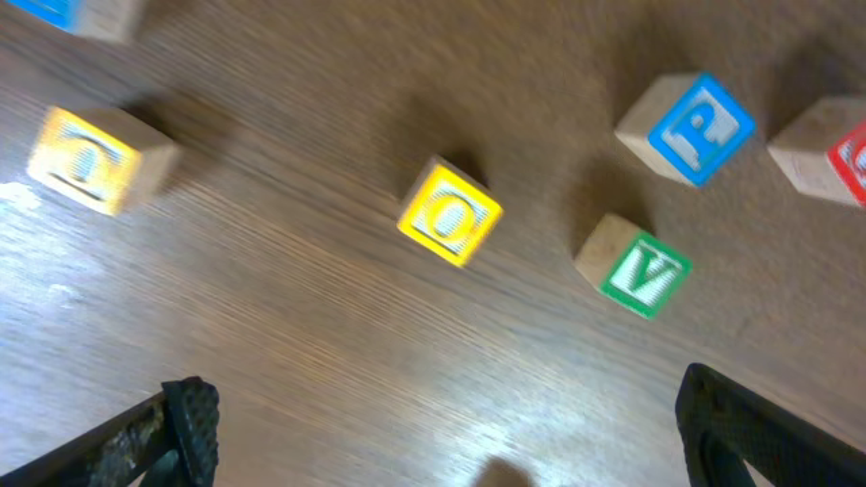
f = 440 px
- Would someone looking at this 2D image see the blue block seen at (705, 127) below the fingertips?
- No.
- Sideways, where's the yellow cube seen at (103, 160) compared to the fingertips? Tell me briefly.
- Should be 122 mm to the left.
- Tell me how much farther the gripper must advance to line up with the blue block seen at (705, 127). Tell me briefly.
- Looks like 96 mm.
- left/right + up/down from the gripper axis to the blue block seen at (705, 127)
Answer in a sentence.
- Move 102 mm to the right and 39 mm up.
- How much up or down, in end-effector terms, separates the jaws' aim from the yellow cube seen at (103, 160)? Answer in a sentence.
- Jog 29 mm up.
